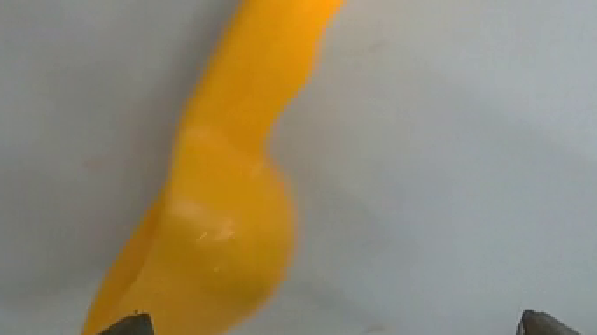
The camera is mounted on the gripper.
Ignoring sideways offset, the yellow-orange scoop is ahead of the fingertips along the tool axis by 40 millimeters.
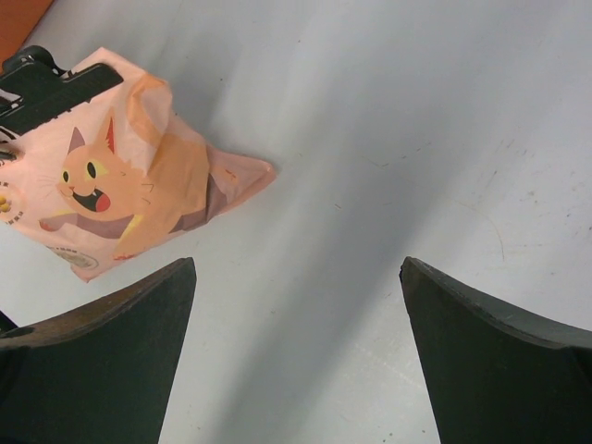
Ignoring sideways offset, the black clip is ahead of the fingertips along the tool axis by 154 millimeters.
